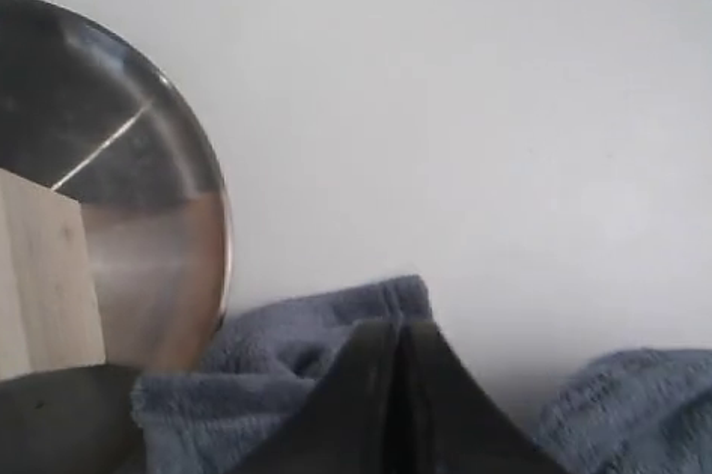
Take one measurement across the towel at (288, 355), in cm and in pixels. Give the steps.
Physical span ~ 13.4 cm
Edge pixels: (146, 448), (410, 276)
Span in the image = sqrt((410 - 146)**2 + (448 - 276)**2) = 315 px
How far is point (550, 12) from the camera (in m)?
0.383
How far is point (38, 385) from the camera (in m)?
0.343
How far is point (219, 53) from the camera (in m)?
0.371
